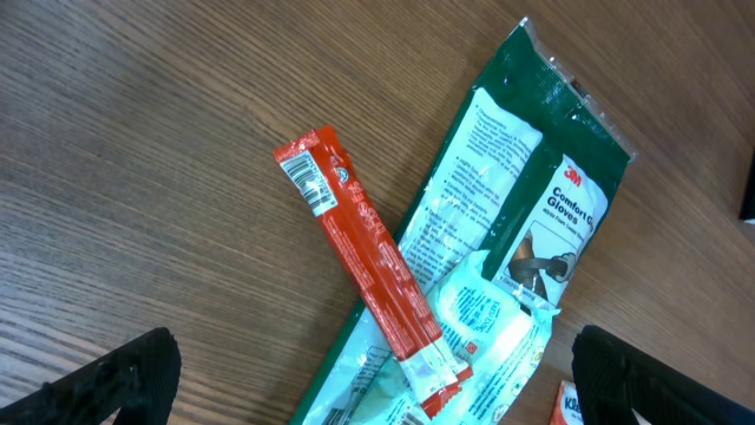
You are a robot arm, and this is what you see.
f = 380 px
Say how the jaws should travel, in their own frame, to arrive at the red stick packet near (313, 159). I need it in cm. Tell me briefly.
About 3.2 cm left, 1.2 cm up and 11.3 cm forward.
